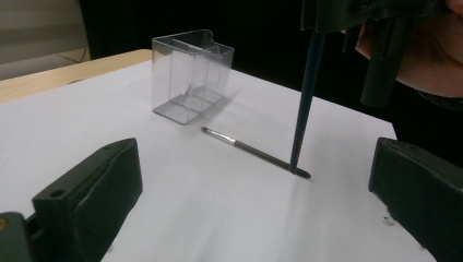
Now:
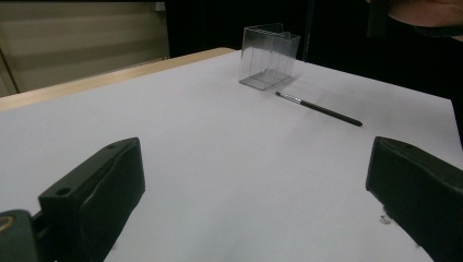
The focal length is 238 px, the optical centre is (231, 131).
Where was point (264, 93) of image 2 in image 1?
[187, 129]
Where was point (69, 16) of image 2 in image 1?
out of view
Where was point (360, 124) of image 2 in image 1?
[308, 176]
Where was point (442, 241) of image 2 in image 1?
on the gripper
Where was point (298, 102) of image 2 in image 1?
[232, 143]
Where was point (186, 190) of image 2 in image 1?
out of view
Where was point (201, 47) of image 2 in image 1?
[128, 40]
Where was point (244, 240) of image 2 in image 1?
out of view
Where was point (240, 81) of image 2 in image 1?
[155, 109]
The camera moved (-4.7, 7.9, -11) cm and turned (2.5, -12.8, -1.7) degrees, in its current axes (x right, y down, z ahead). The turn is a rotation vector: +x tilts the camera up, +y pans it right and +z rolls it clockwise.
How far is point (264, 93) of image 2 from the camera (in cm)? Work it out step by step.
In image 1: (187, 129)
Lens distortion: small
With the camera's turn undone = (187, 129) rotated by (-2.5, 12.8, 1.7) degrees = (241, 139)
Shift in y = 139 − 93 = 46 px
Pixels from centre = 139 − 131 = 8 px
Depth = (focal length × move down − pixels from centre × move ahead) ÷ shift = (238 × 7.9 − 8 × (-11)) ÷ 46 = (1880.2 − (-88)) ÷ 46 = 1968.2 ÷ 46 = 42.8 cm
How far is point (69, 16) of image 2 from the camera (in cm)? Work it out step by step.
In image 1: out of view, so can't triangulate
Depth by eye ≈ 123.0 cm
